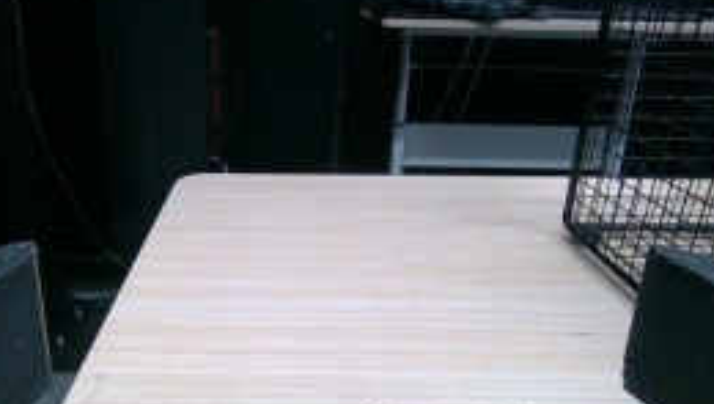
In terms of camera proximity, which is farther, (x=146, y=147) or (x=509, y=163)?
(x=509, y=163)

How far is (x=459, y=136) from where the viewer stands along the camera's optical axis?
2121 millimetres

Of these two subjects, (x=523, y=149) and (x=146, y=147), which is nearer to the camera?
(x=146, y=147)

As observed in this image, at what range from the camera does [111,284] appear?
1556mm

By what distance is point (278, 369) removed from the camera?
0.251m

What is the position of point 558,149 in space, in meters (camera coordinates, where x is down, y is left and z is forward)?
(-0.179, -0.692, 2.183)

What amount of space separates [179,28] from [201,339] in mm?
1304

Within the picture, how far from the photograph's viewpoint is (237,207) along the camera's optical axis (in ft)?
1.423

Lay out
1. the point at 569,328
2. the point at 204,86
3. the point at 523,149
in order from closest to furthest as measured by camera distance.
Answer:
the point at 569,328 → the point at 204,86 → the point at 523,149

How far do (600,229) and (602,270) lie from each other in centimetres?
4.6

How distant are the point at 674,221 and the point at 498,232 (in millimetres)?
139

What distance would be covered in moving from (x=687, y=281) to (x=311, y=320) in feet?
0.751

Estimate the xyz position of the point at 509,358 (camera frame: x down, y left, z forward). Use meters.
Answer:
(0.070, -0.067, 0.274)

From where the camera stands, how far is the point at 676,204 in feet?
1.641

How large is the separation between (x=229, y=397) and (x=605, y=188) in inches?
15.14

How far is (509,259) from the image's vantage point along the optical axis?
0.377 metres

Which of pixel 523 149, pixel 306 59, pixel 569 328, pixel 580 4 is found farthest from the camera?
pixel 523 149

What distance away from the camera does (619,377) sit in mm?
267

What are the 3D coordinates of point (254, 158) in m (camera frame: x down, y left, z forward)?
(-0.129, 0.306, 1.739)

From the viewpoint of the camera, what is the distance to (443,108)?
6.975 ft

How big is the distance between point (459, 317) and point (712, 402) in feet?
0.773

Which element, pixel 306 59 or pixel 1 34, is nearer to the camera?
pixel 1 34

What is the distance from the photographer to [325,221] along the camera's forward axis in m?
0.416
